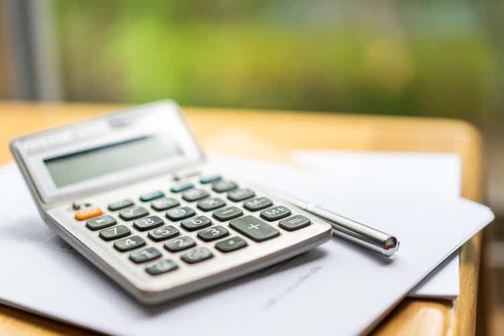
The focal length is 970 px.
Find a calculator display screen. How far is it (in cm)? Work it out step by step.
Position in the image: (109, 159)
Opposite edges: (49, 173), (177, 144)
Size in pixels = √((177 − 49)² + (173 − 144)²) = 131 px
True size ≈ 6.4 cm
Depth = focal length × true size / size in pixels = 970 × 6.4 / 131 = 47.4 cm
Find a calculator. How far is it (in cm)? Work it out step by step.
Position in the image: (156, 203)
Opposite edges: (11, 149), (304, 251)
Size in pixels = √((304 − 11)² + (251 − 149)²) = 310 px
True size ≈ 13.9 cm
Depth = focal length × true size / size in pixels = 970 × 13.9 / 310 = 43.5 cm
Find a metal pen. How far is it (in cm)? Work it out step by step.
Position in the image: (349, 228)
Opposite edges: (275, 193), (396, 250)
Size in pixels = √((396 − 275)² + (250 − 193)²) = 134 px
True size ≈ 5.8 cm
Depth = focal length × true size / size in pixels = 970 × 5.8 / 134 = 42.0 cm
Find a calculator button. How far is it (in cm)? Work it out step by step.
Position in the image: (254, 228)
Opposite edges: (229, 222), (278, 234)
Size in pixels = √((278 − 229)² + (234 − 222)²) = 50 px
True size ≈ 2.1 cm
Depth = focal length × true size / size in pixels = 970 × 2.1 / 50 = 40.7 cm
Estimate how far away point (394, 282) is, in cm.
38.9
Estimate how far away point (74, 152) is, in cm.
46.6
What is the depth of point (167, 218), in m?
0.424
